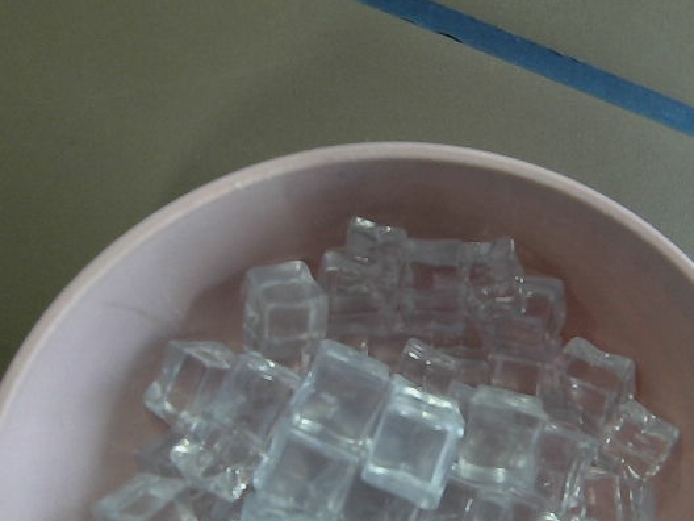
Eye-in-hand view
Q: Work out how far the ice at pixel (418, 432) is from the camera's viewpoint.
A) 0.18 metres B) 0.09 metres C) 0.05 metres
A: A
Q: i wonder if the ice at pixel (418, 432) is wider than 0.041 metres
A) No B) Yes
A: A
